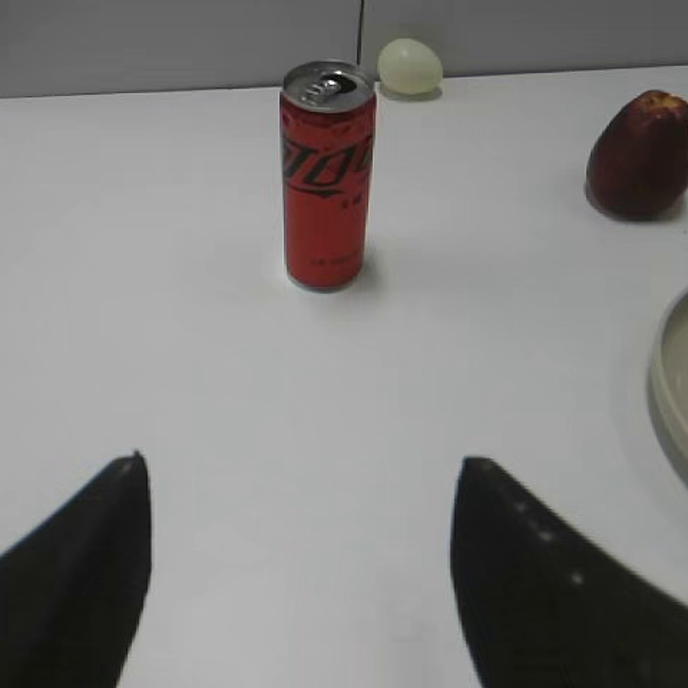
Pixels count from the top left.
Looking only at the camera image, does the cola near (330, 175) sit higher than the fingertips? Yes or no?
Yes
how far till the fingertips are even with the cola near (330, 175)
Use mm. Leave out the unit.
302
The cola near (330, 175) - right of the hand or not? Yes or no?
Yes
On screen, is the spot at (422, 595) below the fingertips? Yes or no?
Yes
